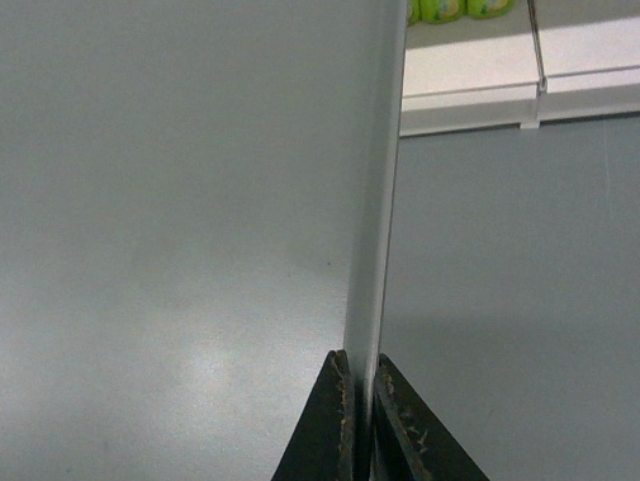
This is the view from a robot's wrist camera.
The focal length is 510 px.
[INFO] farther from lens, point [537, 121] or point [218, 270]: Point [537, 121].
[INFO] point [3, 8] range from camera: 19 centimeters.
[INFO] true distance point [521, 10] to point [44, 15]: 113 centimeters.
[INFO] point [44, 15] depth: 19 centimeters.
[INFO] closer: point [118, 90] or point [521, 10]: Point [118, 90].
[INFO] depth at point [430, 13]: 113 centimeters.
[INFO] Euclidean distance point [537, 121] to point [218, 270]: 114 centimeters.
